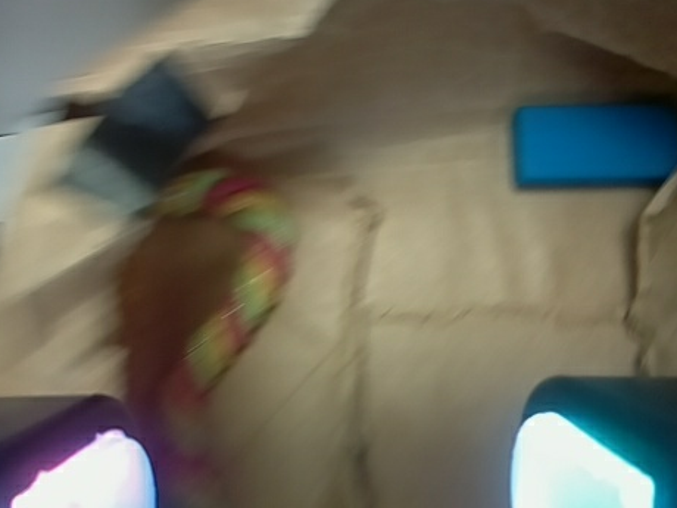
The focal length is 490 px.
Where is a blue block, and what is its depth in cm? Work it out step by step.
Position in the image: (614, 145)
Endpoints: (598, 106), (598, 186)
Span in pixels = 186 − 106 = 80 px
Physical span ≈ 3.1 cm
Distance = focal length × physical span / span in pixels = 490 × 3.1 / 80 = 19.0 cm
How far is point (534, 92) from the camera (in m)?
0.181
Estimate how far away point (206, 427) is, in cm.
18.9
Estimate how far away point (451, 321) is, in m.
0.185
